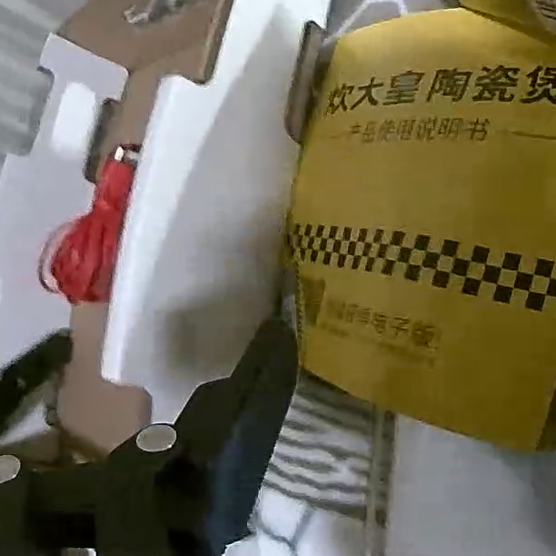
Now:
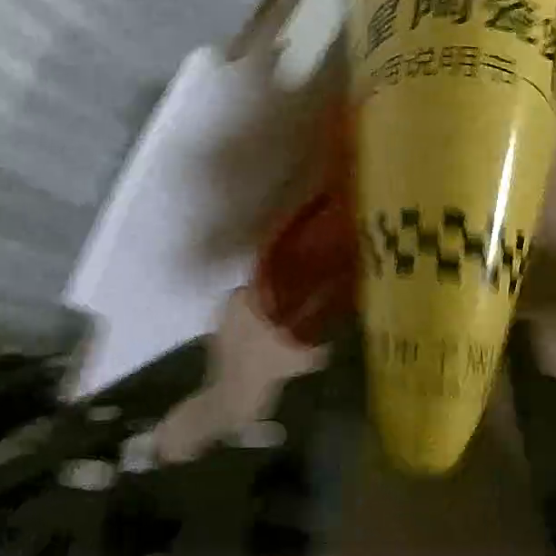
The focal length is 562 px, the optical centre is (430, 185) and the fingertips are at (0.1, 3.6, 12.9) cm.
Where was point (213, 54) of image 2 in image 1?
[13, 155]
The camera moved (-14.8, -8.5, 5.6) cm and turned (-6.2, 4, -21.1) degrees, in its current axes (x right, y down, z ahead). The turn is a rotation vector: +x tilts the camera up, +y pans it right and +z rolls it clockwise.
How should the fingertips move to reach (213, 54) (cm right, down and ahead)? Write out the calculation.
Match in image 1: (13, 155)
Lens distortion: too large to triangulate
Depth ≈ 16.9 cm
Right of the camera ≈ -7.1 cm
Down from the camera ≈ -4.2 cm
From the fingertips = (right, down, depth) - fingertips = (-7.1, -4.2, 16.9) - (0.1, 3.6, 12.9) = (-7.2, -7.8, 4.0) cm
Between the fingers? no
